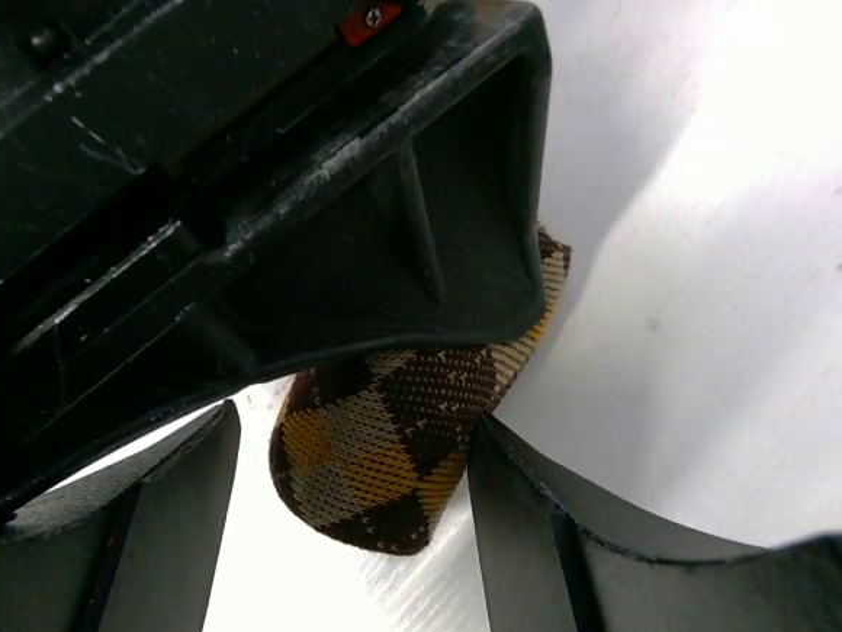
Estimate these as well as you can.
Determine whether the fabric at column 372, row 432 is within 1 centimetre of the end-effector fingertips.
No
